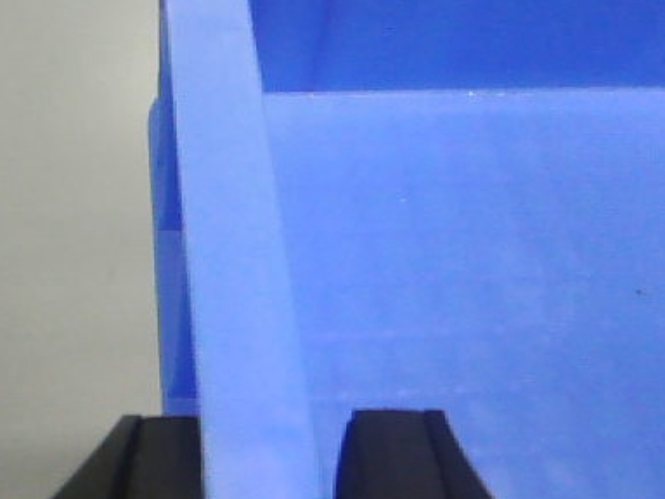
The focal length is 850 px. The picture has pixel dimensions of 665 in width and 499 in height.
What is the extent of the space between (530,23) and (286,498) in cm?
28.0

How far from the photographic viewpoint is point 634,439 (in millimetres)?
309

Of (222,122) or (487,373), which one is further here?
(487,373)

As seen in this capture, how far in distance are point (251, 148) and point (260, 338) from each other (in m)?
0.027

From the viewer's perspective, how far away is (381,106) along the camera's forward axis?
0.359m

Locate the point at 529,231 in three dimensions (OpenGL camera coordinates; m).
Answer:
(0.076, 0.007, -0.340)

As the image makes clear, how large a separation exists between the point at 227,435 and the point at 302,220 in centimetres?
24.6

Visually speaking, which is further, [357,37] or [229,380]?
[357,37]

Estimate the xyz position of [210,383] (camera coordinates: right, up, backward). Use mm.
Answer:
(-15, -16, -104)

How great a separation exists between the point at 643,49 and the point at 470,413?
17.3 centimetres

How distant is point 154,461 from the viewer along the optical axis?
10.1 cm

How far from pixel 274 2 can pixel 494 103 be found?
112 millimetres

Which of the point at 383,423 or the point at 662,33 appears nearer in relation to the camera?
the point at 383,423

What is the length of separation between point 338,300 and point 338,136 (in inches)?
2.90

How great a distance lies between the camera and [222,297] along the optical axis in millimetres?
112

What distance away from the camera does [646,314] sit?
332 mm

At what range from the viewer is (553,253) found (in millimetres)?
338

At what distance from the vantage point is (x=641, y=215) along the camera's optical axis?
0.355 m

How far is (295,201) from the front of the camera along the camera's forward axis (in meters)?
0.346

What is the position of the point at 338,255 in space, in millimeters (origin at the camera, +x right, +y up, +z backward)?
(2, -2, -331)

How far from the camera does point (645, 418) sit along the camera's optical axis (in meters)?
0.312
